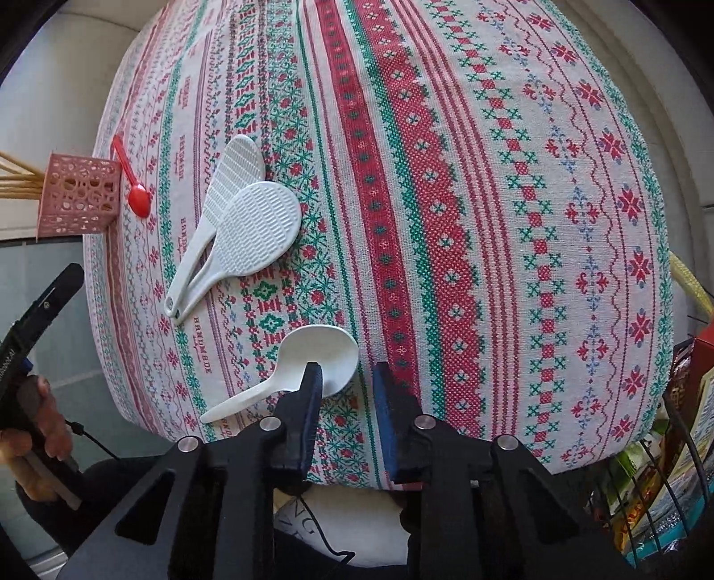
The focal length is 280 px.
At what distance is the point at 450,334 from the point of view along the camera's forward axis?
0.371 feet

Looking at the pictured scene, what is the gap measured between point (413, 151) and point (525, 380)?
0.377ft

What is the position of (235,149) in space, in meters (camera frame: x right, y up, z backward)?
(-0.066, 0.089, -0.132)

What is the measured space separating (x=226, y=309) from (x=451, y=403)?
139 millimetres

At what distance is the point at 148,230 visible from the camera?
186mm

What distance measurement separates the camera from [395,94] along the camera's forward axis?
10.4cm

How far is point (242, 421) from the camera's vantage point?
169 millimetres

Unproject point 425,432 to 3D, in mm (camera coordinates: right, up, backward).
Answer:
(22, -38, -71)

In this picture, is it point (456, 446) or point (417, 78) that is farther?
point (417, 78)

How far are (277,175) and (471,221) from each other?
100 millimetres

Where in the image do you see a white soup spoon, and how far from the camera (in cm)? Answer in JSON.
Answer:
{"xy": [318, 345], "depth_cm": 12.6}

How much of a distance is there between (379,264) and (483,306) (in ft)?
0.161

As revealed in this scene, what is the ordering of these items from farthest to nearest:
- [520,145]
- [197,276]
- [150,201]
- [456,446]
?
1. [150,201]
2. [197,276]
3. [520,145]
4. [456,446]

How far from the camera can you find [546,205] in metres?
0.089

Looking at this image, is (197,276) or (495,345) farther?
(197,276)

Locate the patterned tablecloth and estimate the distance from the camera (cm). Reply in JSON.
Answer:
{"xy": [491, 223], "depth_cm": 10.0}

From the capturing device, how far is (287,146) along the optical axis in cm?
12.8

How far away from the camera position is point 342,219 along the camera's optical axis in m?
0.123

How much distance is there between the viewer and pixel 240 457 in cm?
6.3
